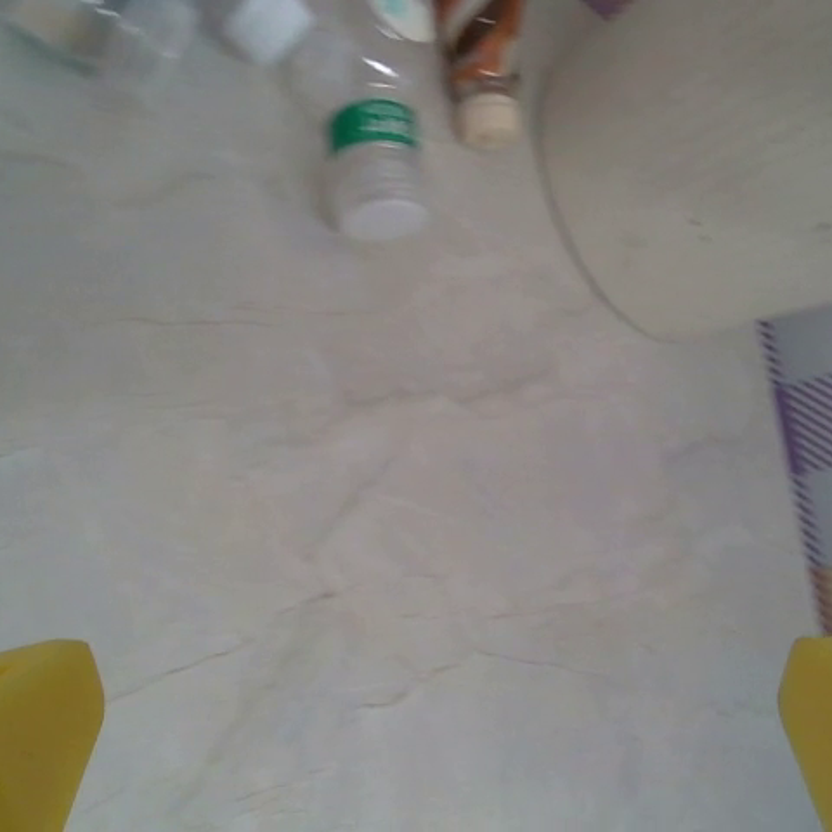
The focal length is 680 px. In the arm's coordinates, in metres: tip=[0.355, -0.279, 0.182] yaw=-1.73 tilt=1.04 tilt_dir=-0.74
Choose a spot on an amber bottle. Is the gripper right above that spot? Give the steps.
Amber bottle: at (482, 71)
Where the gripper would land: (78, 671)
Error right in the picture ≈ 0.142 m
Error up in the picture ≈ 0.301 m
Picture right, in the arm's axes = (cos(yaw), sin(yaw)) = (cos(-1.73), sin(-1.73)) = (-0.159, -0.987)
Picture up, in the arm's axes = (-sin(yaw), cos(yaw)) = (0.987, -0.159)
Move = error right × picture right + error up × picture up = 0.142 × (-0.159, -0.987) + 0.301 × (0.987, -0.159) = (0.275, -0.188) m
Target = tip + move = (0.355, -0.279) + (0.275, -0.188) = (0.630, -0.467) m
Length of the move = √(0.275² + (-0.188)²) = 0.333 m
Lined up (within 0.02 m)? 0.333 ≥ 0.02, so no
